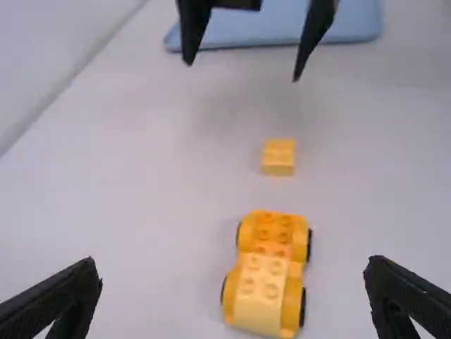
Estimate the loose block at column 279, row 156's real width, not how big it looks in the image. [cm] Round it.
3 centimeters.
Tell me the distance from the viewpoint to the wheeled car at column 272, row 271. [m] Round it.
0.19 meters.
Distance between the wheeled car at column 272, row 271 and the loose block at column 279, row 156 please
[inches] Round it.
5 inches.
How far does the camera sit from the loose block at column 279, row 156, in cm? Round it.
28 centimeters.
